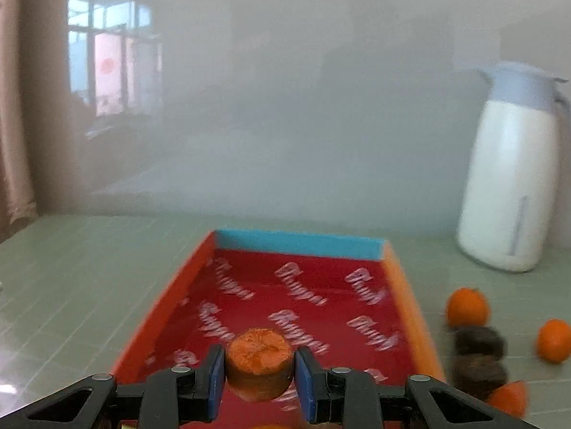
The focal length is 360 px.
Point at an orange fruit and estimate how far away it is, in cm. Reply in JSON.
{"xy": [259, 359], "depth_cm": 13.1}
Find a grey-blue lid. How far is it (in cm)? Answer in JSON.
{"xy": [523, 88], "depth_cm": 30.5}
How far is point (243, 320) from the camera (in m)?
0.306
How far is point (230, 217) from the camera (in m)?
0.563
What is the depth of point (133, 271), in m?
0.386
